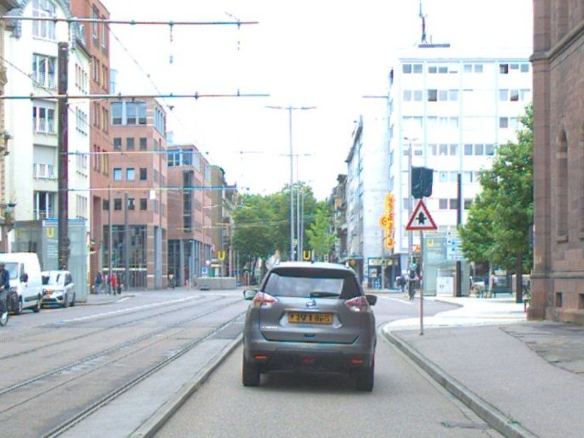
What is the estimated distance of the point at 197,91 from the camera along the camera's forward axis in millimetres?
34154

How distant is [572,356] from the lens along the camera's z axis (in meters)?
21.5

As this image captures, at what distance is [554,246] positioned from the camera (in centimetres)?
3856

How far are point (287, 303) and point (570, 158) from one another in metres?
19.9

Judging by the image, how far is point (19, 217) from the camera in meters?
78.4

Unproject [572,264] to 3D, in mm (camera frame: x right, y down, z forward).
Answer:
(7368, 1132, 35600)

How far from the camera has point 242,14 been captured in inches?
1345

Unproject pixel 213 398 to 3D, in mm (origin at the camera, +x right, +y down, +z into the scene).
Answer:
(-879, 1946, 15417)

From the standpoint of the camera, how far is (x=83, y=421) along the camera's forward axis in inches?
491

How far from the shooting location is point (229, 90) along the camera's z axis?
3419 centimetres

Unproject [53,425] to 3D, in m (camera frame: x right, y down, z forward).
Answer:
(-2.18, 1.80, 12.44)

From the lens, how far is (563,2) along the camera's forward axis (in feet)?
124

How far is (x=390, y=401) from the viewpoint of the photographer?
16091mm

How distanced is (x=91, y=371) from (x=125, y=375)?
64 centimetres
